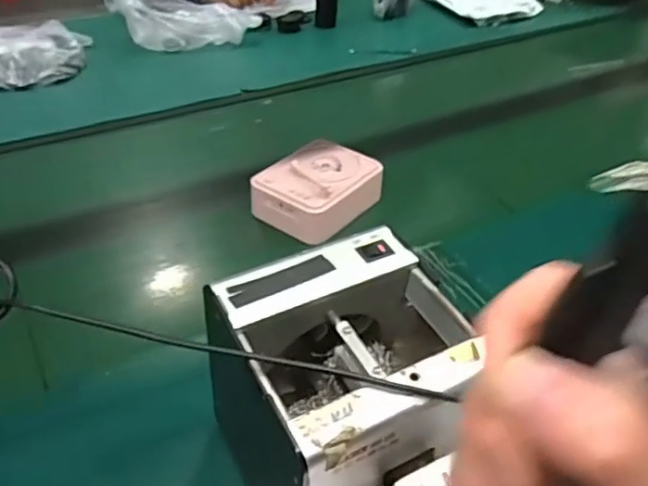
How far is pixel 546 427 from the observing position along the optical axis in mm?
146

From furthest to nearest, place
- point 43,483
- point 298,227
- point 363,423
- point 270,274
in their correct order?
point 298,227, point 43,483, point 270,274, point 363,423

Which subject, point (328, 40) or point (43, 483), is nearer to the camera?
point (43, 483)

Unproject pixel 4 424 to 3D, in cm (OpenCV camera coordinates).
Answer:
(-23.2, 13.1, 44.0)

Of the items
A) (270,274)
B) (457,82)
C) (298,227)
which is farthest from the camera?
(457,82)

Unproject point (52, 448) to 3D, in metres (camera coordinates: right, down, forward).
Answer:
(-0.194, 0.146, 0.433)

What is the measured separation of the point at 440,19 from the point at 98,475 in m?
0.997

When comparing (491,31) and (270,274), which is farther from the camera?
(491,31)

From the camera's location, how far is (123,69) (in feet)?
3.117

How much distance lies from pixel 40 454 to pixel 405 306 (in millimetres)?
278

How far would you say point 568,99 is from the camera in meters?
0.809

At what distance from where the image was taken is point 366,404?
0.292 meters

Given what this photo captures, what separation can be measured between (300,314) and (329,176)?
1.022ft

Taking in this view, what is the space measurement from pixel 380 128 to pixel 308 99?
13.7 centimetres

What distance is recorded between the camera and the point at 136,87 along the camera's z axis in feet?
3.046

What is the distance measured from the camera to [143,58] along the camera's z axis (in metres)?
0.973

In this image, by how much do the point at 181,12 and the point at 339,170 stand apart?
465mm

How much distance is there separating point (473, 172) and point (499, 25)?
38.2cm

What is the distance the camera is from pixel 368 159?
0.670m

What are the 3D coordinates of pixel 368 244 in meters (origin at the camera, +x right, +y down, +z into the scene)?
(0.028, 0.001, 0.376)

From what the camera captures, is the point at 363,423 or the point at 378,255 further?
the point at 378,255

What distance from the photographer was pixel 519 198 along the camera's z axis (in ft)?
2.886

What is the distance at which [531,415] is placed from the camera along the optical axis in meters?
0.148
